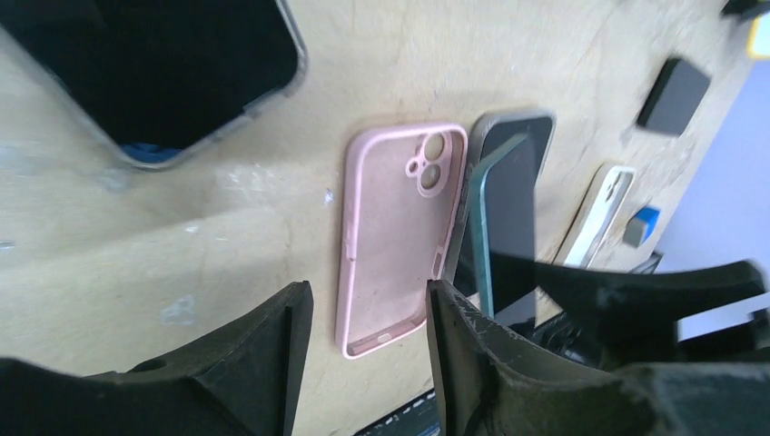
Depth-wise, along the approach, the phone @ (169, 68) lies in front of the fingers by 3.6 cm.
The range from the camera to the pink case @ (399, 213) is 23.3 cm.
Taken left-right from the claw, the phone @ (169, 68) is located 6.2 cm left.
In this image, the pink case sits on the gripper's right.
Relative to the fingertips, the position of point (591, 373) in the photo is lower.
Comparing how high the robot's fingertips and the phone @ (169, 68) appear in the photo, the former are lower.
